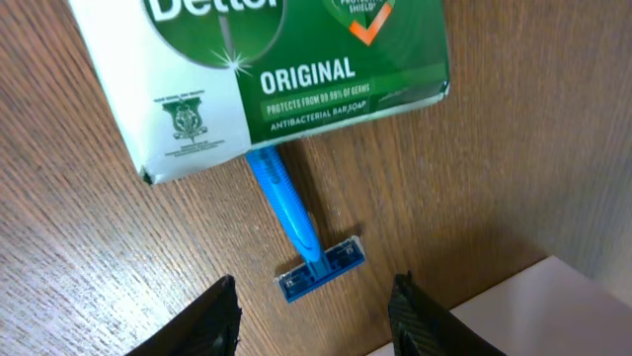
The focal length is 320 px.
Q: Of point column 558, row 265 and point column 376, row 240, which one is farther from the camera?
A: point column 558, row 265
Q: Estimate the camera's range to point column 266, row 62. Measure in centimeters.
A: 7
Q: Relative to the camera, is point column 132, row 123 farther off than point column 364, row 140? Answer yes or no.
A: no
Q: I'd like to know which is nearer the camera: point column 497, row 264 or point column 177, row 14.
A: point column 177, row 14
